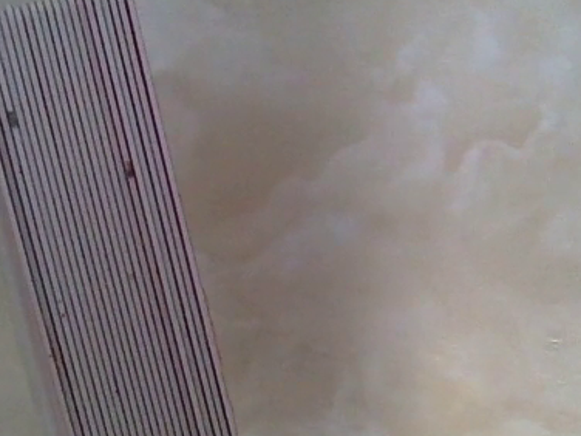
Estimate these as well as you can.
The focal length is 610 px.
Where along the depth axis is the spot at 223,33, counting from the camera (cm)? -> 15 cm
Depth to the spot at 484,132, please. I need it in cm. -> 14 cm
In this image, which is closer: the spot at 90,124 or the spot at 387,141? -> the spot at 90,124
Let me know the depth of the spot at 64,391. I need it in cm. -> 7 cm
